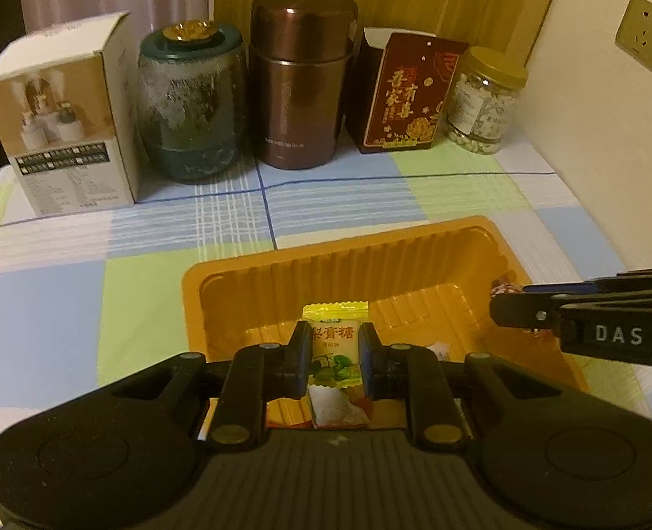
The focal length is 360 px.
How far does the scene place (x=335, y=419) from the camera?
22.7 centimetres

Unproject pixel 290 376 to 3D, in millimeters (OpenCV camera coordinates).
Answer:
(-10, 32, 102)

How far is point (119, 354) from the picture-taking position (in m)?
0.262

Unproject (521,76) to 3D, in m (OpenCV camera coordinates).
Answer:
(0.265, -0.253, 0.393)

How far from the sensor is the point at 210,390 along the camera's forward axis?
9.4cm

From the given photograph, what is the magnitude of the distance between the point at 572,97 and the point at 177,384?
2.009ft

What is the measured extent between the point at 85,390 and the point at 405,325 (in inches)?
11.05

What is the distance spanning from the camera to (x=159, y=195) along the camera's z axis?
0.366m

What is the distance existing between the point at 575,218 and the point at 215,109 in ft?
1.617

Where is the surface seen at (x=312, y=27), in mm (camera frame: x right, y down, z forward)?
(-14, -221, 288)

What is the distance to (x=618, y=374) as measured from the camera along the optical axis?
294 mm

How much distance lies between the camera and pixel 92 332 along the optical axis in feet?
0.874

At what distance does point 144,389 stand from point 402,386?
2.69 inches

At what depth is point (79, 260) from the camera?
0.994ft

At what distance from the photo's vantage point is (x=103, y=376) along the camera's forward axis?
0.248 metres

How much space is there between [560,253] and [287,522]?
461mm

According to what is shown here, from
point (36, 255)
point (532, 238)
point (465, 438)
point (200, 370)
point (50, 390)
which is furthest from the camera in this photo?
point (532, 238)

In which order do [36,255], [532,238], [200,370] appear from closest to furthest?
1. [200,370]
2. [36,255]
3. [532,238]

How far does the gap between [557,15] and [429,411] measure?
2.067ft

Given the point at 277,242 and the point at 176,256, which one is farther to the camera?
the point at 277,242

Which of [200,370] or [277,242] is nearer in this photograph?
[200,370]

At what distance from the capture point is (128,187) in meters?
0.331

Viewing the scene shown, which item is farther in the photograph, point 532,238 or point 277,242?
point 532,238
